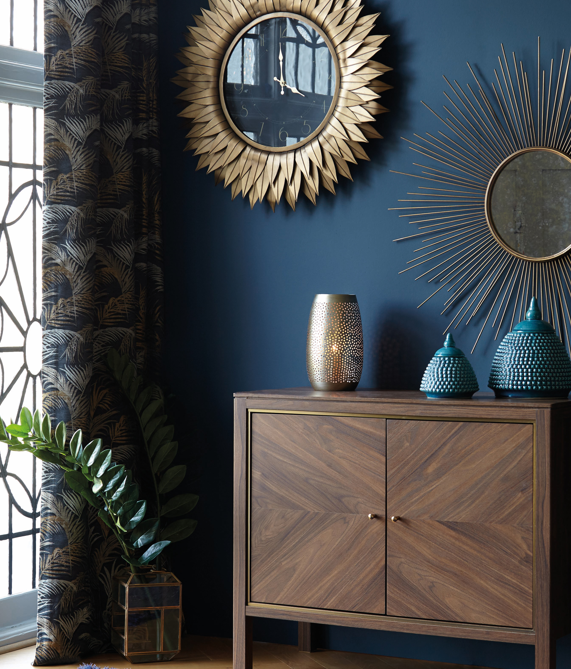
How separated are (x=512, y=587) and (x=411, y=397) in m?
0.60

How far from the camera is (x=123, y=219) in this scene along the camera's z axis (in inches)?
131

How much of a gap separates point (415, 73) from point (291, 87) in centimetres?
43

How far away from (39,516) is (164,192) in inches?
49.1

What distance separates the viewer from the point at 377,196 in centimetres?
323

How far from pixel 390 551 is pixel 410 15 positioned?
1730 millimetres

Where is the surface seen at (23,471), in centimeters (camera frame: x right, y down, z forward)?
(-90, 47, 334)

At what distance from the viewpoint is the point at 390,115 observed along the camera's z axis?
10.5 feet

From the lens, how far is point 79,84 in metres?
3.16

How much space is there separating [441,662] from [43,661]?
1.26 metres

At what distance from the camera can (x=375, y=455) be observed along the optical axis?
8.95 feet

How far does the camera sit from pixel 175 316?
11.7ft

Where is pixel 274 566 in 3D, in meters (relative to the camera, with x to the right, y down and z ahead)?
(-0.03, 0.69, 2.87)

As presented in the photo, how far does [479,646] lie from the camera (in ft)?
10.00

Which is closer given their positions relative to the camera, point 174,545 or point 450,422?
point 450,422

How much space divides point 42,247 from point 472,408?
1.45m

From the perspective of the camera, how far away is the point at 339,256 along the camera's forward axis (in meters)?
3.28

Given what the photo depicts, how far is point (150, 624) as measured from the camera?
310 cm

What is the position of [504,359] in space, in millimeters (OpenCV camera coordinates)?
(631, 73, 2755)

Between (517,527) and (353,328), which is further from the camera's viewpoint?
(353,328)
